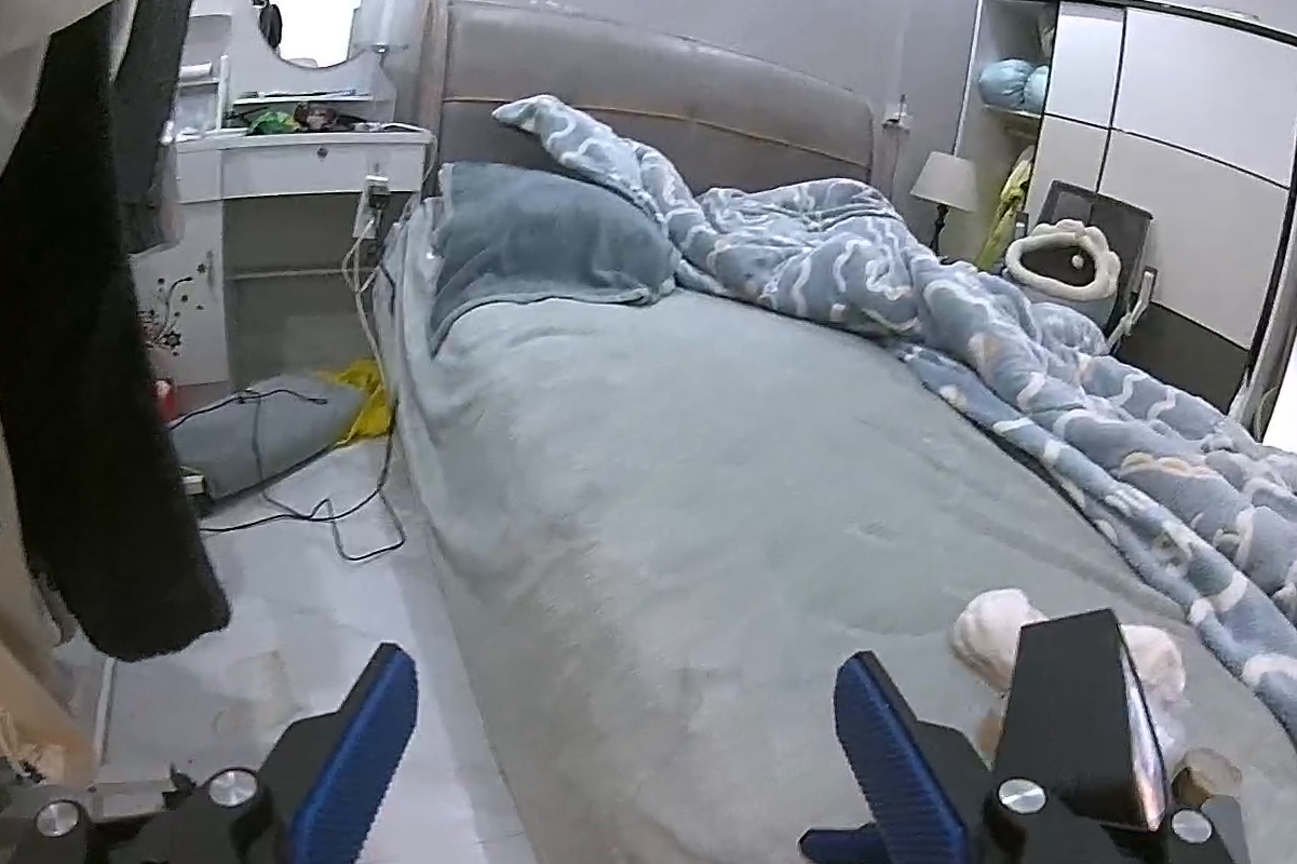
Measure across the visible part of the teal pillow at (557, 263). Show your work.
Actual size ≈ 38.5 cm
Opposite edges: (441, 257), (673, 269)
Size in pixels = sqrt((673 - 441)^2 + (269 - 257)^2) = 232 px
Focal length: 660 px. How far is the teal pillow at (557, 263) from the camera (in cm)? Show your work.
Distance = focal length * actual size / size in pixels = 660 * 38.5 / 232 = 109.5 cm
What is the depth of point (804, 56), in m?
1.83
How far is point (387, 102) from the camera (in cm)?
143.6
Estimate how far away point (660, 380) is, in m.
0.70
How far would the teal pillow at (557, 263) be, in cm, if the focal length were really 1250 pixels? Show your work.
Distance = focal length * actual size / size in pixels = 1250 * 38.5 / 232 = 207.4 cm
